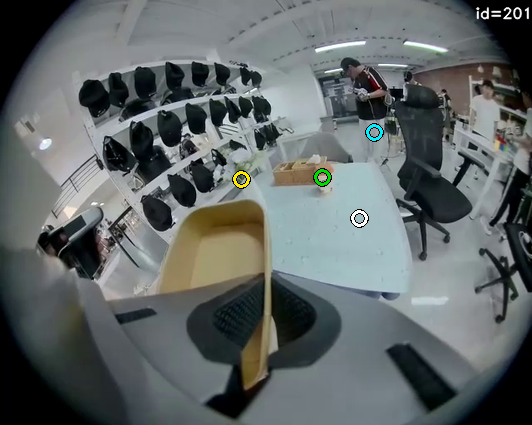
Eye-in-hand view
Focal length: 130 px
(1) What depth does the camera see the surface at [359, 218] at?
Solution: 39.1 centimeters
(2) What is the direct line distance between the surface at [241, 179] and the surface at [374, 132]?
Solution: 198.3 centimeters
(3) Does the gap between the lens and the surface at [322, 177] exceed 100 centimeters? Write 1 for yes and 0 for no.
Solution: 0
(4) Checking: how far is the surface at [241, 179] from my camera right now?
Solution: 49.9 centimeters
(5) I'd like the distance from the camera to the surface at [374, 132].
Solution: 123.6 centimeters
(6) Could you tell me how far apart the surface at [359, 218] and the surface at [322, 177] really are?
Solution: 22.6 centimeters
